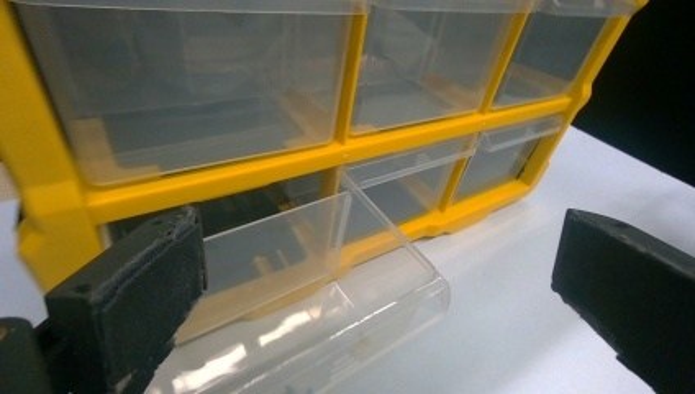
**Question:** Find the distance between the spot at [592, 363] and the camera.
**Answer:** Approximately 9.9 inches.

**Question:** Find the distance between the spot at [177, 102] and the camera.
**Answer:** Approximately 5.5 inches.

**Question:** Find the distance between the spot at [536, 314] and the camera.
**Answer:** Approximately 10.9 inches.

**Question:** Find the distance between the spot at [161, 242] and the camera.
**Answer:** Approximately 2.8 inches.

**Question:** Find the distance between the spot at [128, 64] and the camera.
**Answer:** Approximately 4.8 inches.

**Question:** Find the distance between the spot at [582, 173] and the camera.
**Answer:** Approximately 18.2 inches.

